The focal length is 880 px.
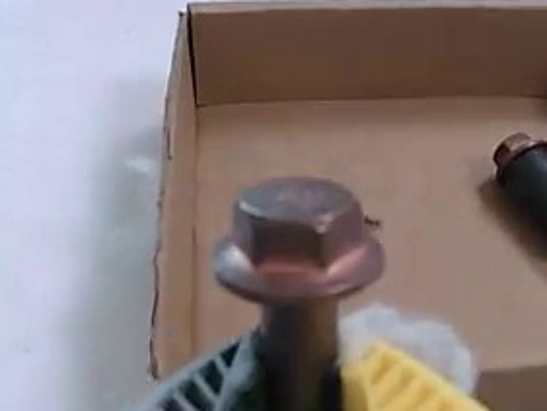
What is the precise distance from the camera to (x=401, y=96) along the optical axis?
34.1 centimetres

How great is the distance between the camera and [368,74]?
0.33m

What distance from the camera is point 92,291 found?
0.29 m

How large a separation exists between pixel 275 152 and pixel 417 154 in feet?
0.17

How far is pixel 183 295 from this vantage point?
0.27 meters

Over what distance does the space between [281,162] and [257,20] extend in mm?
52

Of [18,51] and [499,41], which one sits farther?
[18,51]

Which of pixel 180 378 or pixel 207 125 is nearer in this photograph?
pixel 180 378

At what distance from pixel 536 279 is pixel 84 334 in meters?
0.14

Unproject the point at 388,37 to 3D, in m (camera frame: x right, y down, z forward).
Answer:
(0.043, -0.062, 0.322)

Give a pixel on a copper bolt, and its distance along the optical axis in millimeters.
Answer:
(292,252), 114 millimeters

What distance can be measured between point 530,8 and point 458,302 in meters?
0.12

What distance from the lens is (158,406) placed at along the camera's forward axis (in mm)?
107

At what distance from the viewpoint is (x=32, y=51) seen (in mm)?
387

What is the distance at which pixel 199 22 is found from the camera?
32.3 centimetres

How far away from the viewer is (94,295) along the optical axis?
11.30 inches

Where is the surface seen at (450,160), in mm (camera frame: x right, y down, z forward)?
(64, -16, 315)

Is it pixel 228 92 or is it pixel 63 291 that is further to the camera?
pixel 228 92
